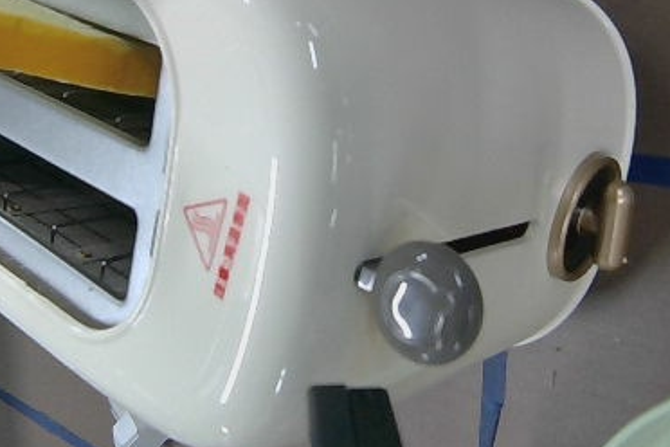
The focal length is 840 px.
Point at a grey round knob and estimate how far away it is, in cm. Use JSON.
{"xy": [431, 301], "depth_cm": 16.5}
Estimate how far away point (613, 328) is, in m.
0.30
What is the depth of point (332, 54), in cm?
16.6
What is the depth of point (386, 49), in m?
0.17
